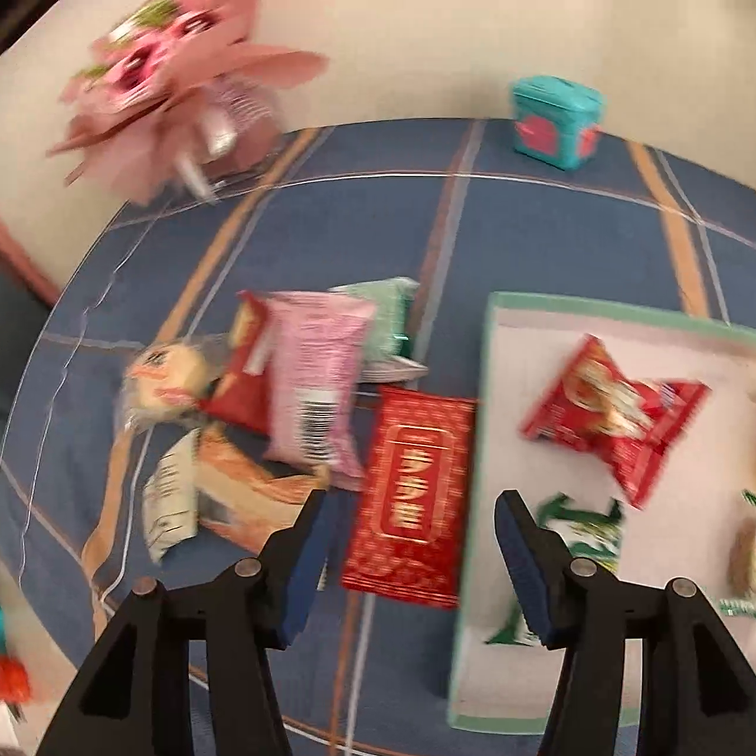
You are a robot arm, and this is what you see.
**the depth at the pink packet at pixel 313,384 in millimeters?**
164 millimeters

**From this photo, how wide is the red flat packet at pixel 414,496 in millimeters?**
54 millimeters

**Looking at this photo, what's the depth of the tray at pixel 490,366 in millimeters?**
207 millimeters

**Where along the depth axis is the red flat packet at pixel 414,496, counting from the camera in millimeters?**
179 millimeters

